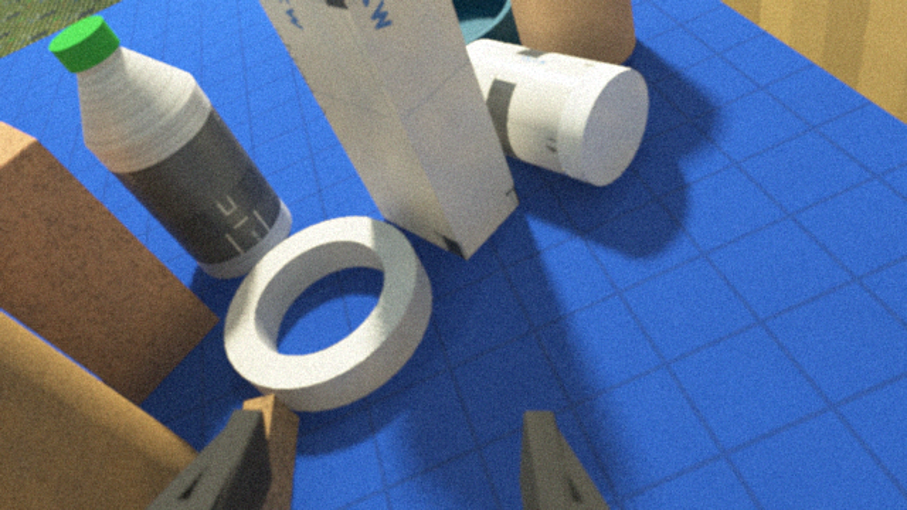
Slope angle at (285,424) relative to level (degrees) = 90
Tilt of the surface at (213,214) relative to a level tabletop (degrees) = 90
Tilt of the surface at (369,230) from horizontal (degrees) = 0
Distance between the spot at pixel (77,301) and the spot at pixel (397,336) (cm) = 16.1
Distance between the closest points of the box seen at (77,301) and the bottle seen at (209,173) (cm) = 2.0
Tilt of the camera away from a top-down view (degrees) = 45
